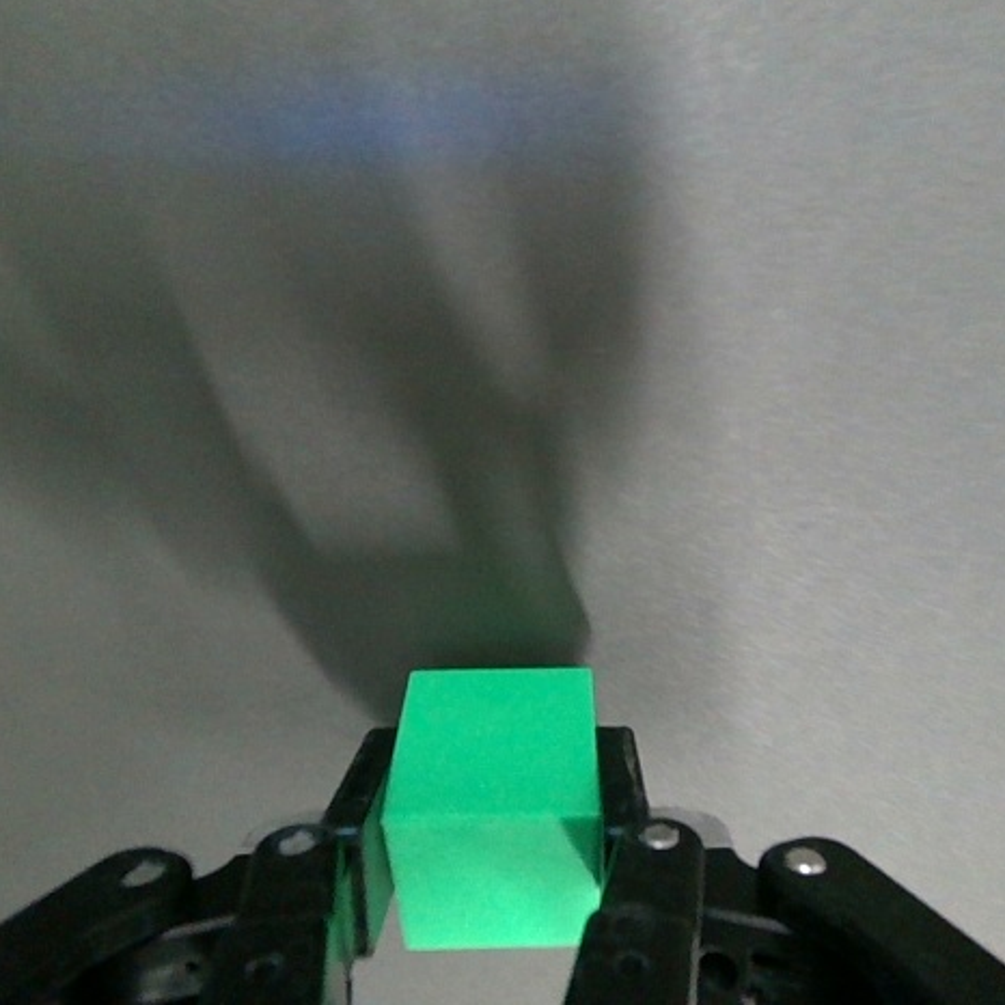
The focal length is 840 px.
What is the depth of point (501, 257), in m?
0.12
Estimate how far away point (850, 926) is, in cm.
9.7
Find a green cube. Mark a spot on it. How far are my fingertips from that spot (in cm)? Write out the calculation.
Where the fingertips would meet: pixel (502, 812), depth ≈ 16.4 cm
Green cube: pixel (492, 801), depth ≈ 13.5 cm
Ahead = object depth - fingertip depth = 13.5 - 16.4 = -2.9 cm
Right of the fingertips ≈ 0.0 cm
Down from the fingertips ≈ -1.3 cm
Distance = √(ahead² + right² + down²) = √((-2.9)² + 0.0² + (-1.3)²) = 3.2 cm
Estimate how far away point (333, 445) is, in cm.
14.0
